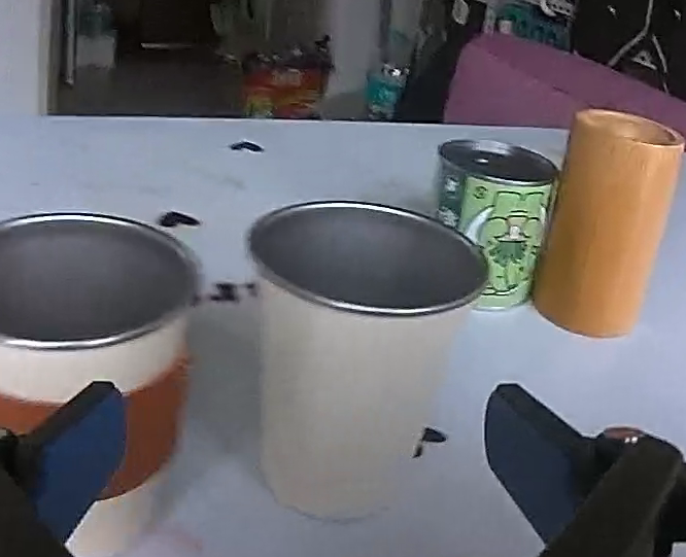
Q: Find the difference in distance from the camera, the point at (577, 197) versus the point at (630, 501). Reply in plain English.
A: Around 32.8cm deeper.
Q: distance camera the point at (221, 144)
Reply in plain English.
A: It's about 64.8cm away.
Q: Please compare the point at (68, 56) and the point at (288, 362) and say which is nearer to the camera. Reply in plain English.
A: The point at (288, 362) is closest.
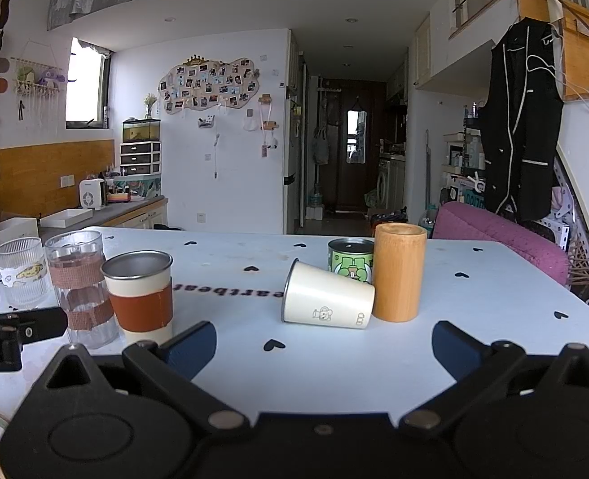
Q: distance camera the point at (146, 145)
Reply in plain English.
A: It's about 261.0cm away.
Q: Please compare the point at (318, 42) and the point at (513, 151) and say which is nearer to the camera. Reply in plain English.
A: The point at (513, 151) is closest.
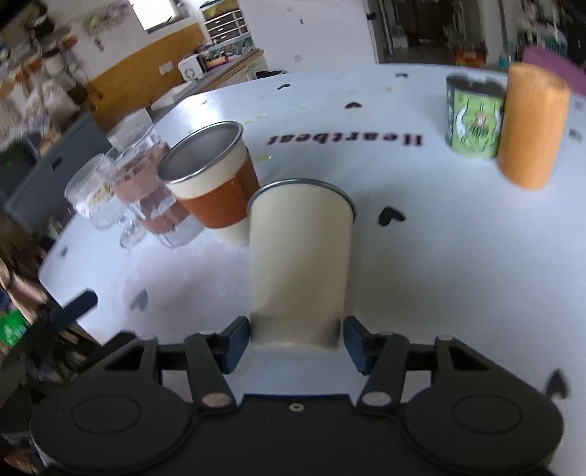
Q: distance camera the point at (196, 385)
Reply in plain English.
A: It's about 6.1cm away.
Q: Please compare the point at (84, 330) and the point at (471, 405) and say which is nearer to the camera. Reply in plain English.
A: The point at (471, 405) is closest.
